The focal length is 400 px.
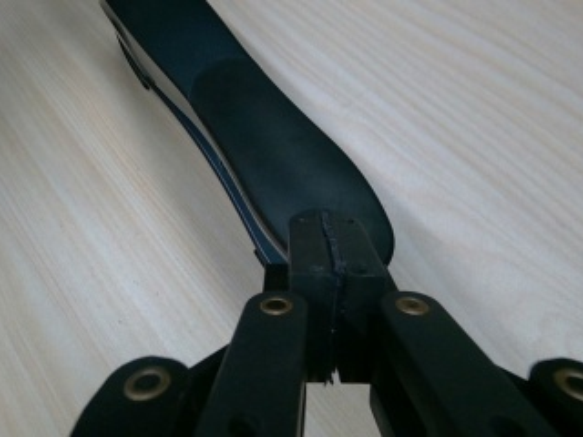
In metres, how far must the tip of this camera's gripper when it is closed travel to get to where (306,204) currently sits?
0.012

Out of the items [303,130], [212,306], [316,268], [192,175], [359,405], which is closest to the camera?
[316,268]

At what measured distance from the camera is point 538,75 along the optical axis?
0.748 ft

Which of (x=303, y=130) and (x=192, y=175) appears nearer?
(x=303, y=130)

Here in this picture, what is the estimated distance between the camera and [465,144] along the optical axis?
0.219m

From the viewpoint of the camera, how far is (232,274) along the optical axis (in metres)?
0.208

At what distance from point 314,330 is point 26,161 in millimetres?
244

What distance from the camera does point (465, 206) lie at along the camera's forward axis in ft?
0.683

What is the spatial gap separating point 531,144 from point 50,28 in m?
0.323

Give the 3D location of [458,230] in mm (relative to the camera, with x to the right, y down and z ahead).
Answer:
(86, 6, 205)

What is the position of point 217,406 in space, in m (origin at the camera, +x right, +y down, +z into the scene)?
(-0.009, 0.024, 0.050)

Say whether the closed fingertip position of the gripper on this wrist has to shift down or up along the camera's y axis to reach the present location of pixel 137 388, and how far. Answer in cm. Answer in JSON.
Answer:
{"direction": "down", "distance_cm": 1.8}

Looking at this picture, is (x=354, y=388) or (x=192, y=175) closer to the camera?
(x=354, y=388)

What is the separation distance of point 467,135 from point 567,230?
0.069 metres

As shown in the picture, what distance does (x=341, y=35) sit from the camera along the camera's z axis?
25.0 centimetres

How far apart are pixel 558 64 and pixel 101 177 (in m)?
0.276

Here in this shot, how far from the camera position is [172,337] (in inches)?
7.92

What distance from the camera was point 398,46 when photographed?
243 mm

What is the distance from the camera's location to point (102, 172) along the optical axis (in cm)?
23.6

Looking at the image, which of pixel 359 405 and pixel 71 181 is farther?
pixel 71 181

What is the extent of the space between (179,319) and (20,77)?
0.674ft

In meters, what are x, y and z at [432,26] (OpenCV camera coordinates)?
(0.088, -0.119, 0.246)

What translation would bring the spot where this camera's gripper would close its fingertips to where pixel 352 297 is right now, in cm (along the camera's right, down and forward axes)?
(0.5, 0.9, -3.4)

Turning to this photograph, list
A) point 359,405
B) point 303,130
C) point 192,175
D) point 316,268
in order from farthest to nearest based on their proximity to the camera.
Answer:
point 192,175 → point 359,405 → point 303,130 → point 316,268

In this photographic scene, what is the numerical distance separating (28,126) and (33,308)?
119 mm

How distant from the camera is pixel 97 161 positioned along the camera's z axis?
0.239 m

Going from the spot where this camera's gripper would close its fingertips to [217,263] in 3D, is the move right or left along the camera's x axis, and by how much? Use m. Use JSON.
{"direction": "left", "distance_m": 0.046}
